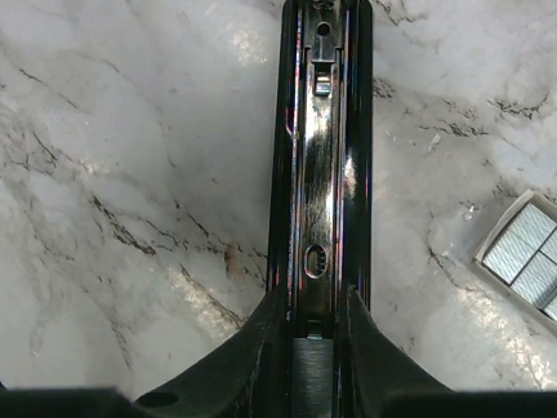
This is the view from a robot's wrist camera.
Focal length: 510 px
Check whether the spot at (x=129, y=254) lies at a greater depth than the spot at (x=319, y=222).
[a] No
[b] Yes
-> b
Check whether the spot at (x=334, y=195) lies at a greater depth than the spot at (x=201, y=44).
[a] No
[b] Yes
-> a
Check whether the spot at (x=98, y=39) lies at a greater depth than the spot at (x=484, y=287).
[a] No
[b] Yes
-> b
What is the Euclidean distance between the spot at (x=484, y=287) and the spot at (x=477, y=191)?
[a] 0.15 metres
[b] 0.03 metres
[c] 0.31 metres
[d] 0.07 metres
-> b
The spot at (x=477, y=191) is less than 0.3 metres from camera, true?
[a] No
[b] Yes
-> b
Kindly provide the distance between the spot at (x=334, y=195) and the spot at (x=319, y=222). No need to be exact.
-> 0.01 metres
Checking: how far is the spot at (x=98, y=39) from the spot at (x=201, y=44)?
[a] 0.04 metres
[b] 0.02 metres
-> a
